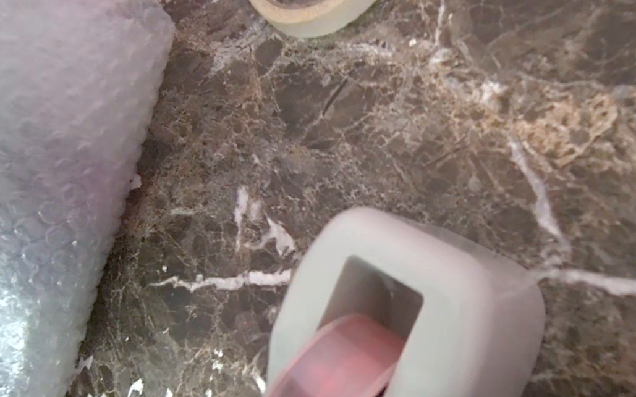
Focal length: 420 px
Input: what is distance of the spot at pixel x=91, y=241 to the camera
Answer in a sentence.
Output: The distance between the lens and the spot at pixel x=91, y=241 is 23.2 centimetres.
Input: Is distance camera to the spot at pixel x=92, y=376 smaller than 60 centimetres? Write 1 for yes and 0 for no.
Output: 1
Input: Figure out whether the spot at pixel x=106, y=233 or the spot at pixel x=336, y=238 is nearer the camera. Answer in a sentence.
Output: Between the spot at pixel x=336, y=238 and the spot at pixel x=106, y=233, the one closer to the camera is the spot at pixel x=336, y=238.
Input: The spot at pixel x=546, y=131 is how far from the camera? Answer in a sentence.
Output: Looking through the camera, the spot at pixel x=546, y=131 is about 12.2 centimetres away.
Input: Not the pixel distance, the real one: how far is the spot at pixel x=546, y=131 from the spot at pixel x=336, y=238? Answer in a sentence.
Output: The spot at pixel x=336, y=238 lies at a distance from the spot at pixel x=546, y=131 of about 7.6 centimetres.
